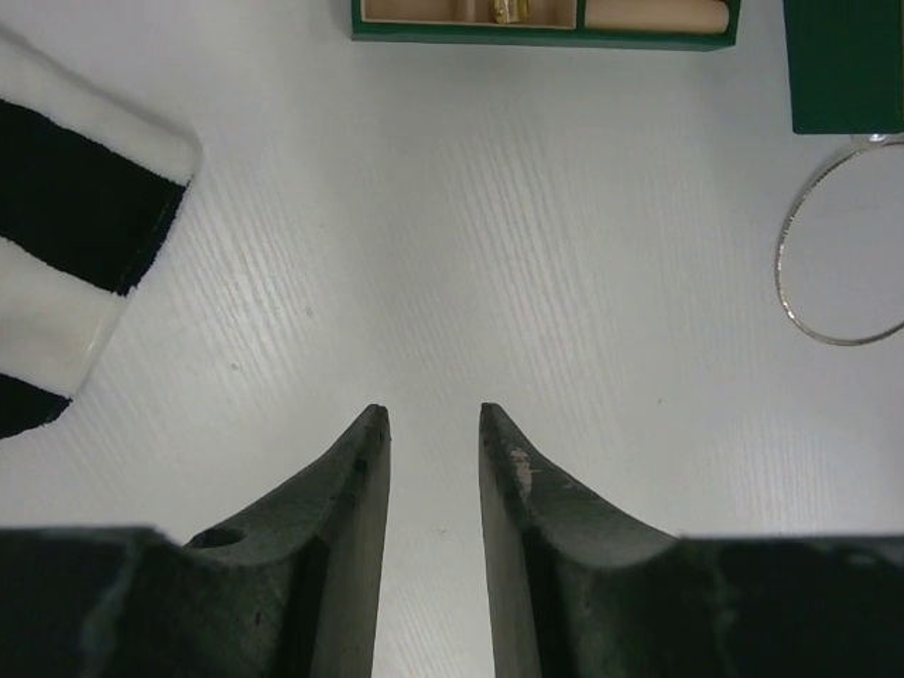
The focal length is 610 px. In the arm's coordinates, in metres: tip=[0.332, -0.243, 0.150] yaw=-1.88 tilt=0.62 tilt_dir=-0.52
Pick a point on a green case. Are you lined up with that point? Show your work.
Green case: at (383, 31)
Where the gripper would land, going straight down: (392, 298)
Error right in the image ≈ -0.001 m
Error up in the image ≈ 0.109 m
Image right, in the arm's axes = (cos(yaw), sin(yaw)) = (cos(-1.88), sin(-1.88)) = (-0.304, -0.953)
Image up, in the arm's axes = (-sin(yaw), cos(yaw)) = (0.953, -0.304)
Move = error right × image right + error up × image up = -0.001 × (-0.304, -0.953) + 0.109 × (0.953, -0.304) = (0.104, -0.032) m
Goal = tip + move = (0.332, -0.243) + (0.104, -0.032) = (0.436, -0.275) m
Length of the move = √(0.104² + (-0.032)²) = 0.109 m
Lined up (within 0.02 m)? 0.109 ≥ 0.02, so no
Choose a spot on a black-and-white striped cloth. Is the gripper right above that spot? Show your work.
Black-and-white striped cloth: at (9, 184)
Where the gripper would land, going straight down: (392, 298)
Error right in the image ≈ -0.146 m
Error up in the image ≈ 0.054 m
Image right, in the arm's axes = (cos(yaw), sin(yaw)) = (cos(-1.88), sin(-1.88)) = (-0.304, -0.953)
Image up, in the arm's axes = (-sin(yaw), cos(yaw)) = (0.953, -0.304)
Move = error right × image right + error up × image up = -0.146 × (-0.304, -0.953) + 0.054 × (0.953, -0.304) = (0.096, 0.123) m
Goal = tip + move = (0.332, -0.243) + (0.096, 0.123) = (0.428, -0.120) m
Length of the move = √(0.096² + 0.123²) = 0.156 m
Lined up (within 0.02 m)? 0.156 ≥ 0.02, so no
